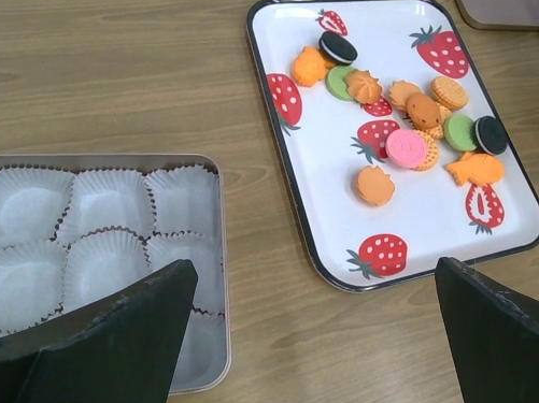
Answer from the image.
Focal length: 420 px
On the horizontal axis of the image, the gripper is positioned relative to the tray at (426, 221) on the left.
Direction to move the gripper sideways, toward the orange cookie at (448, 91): right.
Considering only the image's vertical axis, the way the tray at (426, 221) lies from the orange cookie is down.
